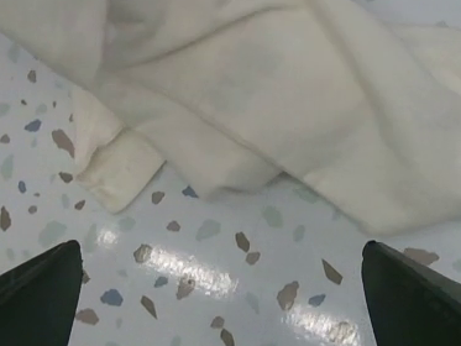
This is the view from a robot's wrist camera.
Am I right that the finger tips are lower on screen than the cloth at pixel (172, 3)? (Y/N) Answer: Y.
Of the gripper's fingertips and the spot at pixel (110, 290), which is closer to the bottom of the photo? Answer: The spot at pixel (110, 290).
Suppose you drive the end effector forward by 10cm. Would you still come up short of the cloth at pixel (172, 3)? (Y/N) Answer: Y.
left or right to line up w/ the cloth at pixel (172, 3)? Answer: Left.
